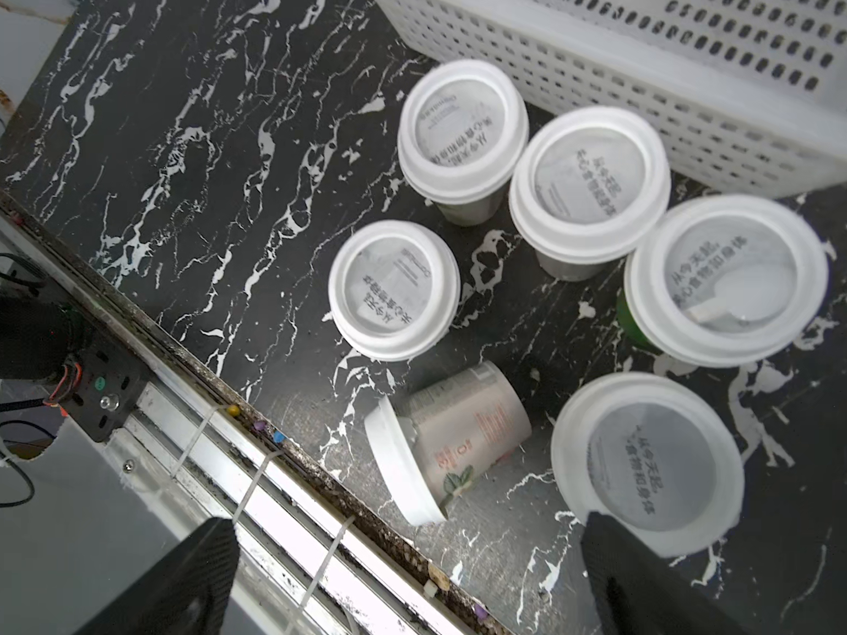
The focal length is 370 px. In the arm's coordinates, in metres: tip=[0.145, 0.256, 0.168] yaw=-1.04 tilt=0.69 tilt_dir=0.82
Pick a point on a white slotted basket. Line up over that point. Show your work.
White slotted basket: at (748, 111)
Spot straight below the gripper: (458, 469)
Error right in the picture ≈ 0.119 m
Error up in the picture ≈ 0.133 m
Picture right, in the arm's axes = (cos(yaw), sin(yaw)) = (cos(-1.04), sin(-1.04)) = (0.506, -0.862)
Picture up, in the arm's axes = (-sin(yaw), cos(yaw)) = (0.862, 0.506)
Move = error right × picture right + error up × picture up = 0.119 × (0.506, -0.862) + 0.133 × (0.862, 0.506) = (0.175, -0.035) m
Target = tip + move = (0.145, 0.256) + (0.175, -0.035) = (0.320, 0.221) m
Length of the move = √(0.175² + (-0.035)²) = 0.178 m
Already lined up (within 0.02 m)? 0.178 ≥ 0.02, so no
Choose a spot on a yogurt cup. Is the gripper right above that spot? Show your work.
Yogurt cup: at (465, 123)
Spot straight below the gripper: (458, 469)
Error right in the picture ≈ 0.010 m
Error up in the picture ≈ 0.173 m
Picture right, in the arm's axes = (cos(yaw), sin(yaw)) = (cos(-1.04), sin(-1.04)) = (0.506, -0.862)
Picture up, in the arm's axes = (-sin(yaw), cos(yaw)) = (0.862, 0.506)
Move = error right × picture right + error up × picture up = 0.010 × (0.506, -0.862) + 0.173 × (0.862, 0.506) = (0.154, 0.079) m
Target = tip + move = (0.145, 0.256) + (0.154, 0.079) = (0.299, 0.335) m
Length of the move = √(0.154² + 0.079²) = 0.173 m
Lined up (within 0.02 m)? 0.173 ≥ 0.02, so no
